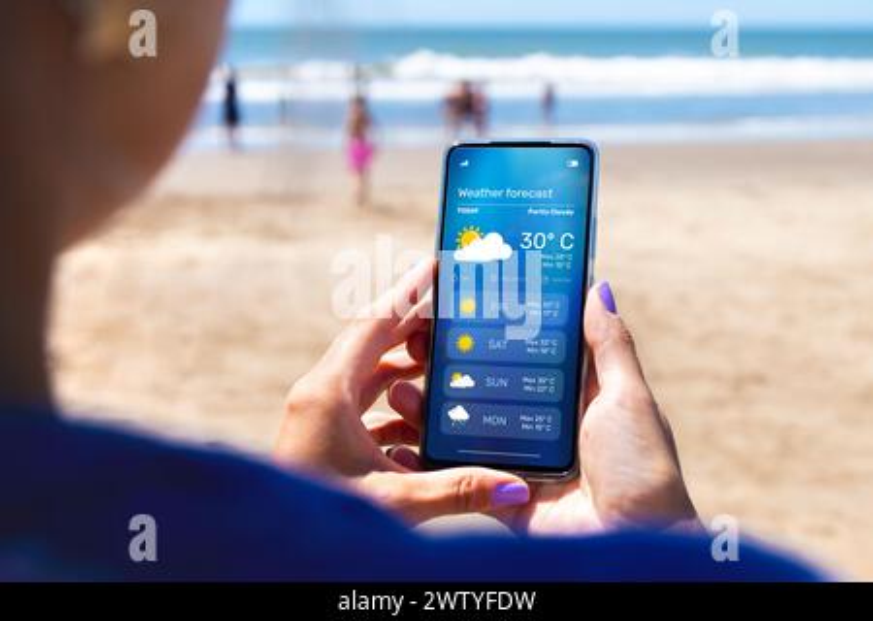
Tip to tip, the smartphone measures about 15.2 centimeters.
The width across the smartphone works out to 6.8 centimeters.
